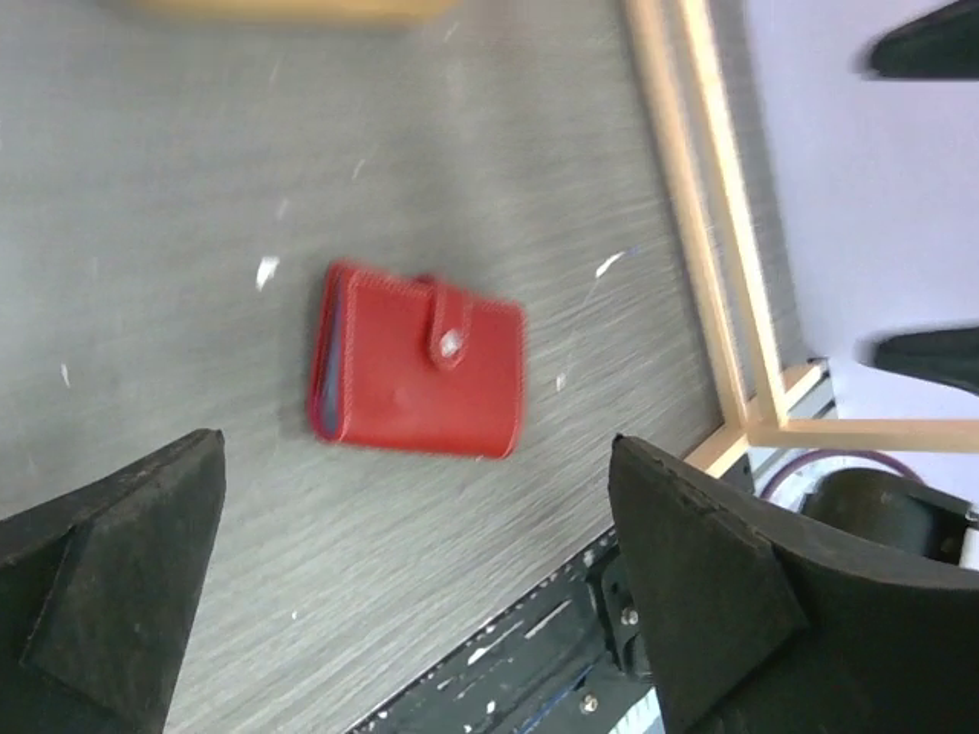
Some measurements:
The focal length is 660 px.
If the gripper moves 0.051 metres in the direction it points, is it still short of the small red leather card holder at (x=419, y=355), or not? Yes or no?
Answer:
Yes
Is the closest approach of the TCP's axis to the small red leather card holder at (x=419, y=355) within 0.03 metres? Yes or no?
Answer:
No
